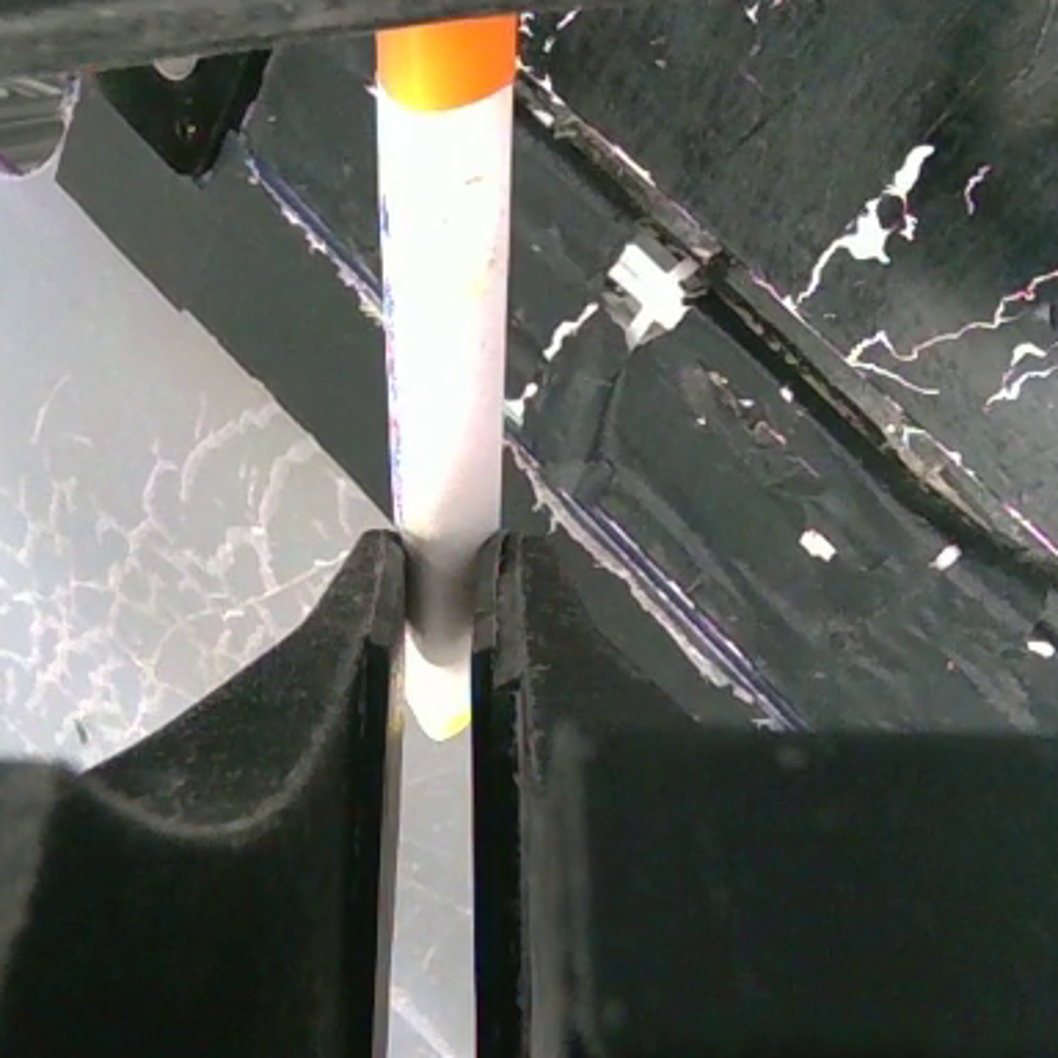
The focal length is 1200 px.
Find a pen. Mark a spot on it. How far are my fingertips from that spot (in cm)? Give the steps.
Where the fingertips would meet: at (453, 558), depth ~ 14.9 cm
Pen: at (444, 354), depth ~ 12.0 cm
Forward = object depth - fingertip depth = 12.0 - 14.9 = -2.9 cm
Right of the fingertips ~ 0.1 cm
Down from the fingertips ~ -2.4 cm
Total distance = sqrt(forward**2 + right**2 + down**2) = sqrt((-2.9)**2 + 0.1**2 + (-2.4)**2) = 3.8 cm
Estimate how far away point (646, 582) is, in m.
0.300
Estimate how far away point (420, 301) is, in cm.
11.6
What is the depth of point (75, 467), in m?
0.431
